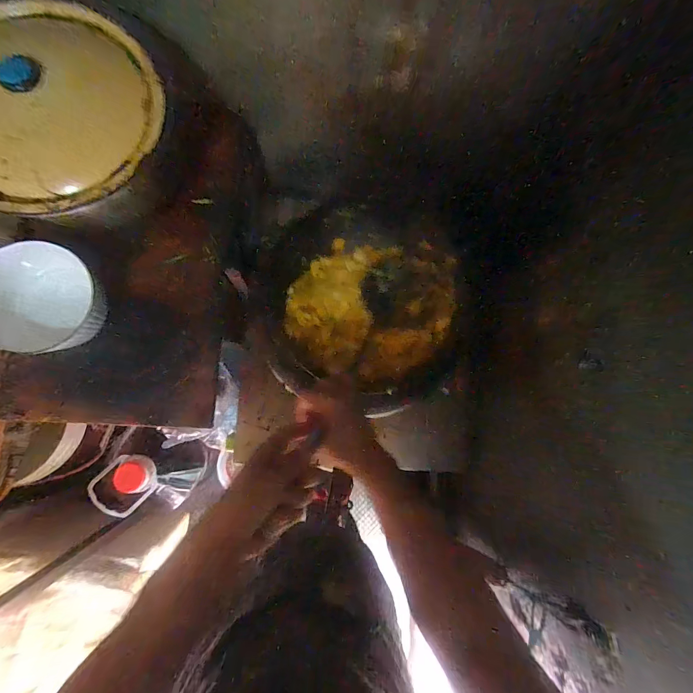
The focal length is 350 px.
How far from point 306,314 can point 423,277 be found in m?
0.22

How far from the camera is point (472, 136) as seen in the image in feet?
1.77

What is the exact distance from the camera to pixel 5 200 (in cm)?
38.7

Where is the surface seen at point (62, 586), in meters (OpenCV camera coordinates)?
(-0.596, 0.505, 0.741)

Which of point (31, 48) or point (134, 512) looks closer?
point (31, 48)

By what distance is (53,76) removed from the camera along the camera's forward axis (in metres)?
0.39

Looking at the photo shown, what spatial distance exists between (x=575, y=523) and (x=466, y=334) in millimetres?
288

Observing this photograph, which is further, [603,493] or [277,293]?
[277,293]

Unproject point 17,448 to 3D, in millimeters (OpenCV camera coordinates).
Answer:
(-661, 206, 710)

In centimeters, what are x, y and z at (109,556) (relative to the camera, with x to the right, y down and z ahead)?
(-54.6, 48.3, 81.2)

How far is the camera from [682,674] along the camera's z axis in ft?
0.93

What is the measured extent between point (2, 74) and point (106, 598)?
3.187ft

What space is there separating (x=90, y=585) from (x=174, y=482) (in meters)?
0.25

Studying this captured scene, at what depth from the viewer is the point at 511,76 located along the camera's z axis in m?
0.47

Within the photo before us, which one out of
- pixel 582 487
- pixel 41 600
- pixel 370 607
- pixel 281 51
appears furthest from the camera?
pixel 41 600

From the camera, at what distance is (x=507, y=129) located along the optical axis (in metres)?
0.50

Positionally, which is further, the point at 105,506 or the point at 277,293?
the point at 105,506

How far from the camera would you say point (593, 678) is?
0.36 m

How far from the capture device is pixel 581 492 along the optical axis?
397mm

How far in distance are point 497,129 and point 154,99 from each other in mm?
455

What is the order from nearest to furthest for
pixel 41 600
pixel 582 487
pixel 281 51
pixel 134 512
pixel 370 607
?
1. pixel 370 607
2. pixel 582 487
3. pixel 281 51
4. pixel 41 600
5. pixel 134 512

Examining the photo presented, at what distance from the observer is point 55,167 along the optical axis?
15.76 inches

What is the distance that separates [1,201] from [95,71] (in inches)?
7.57
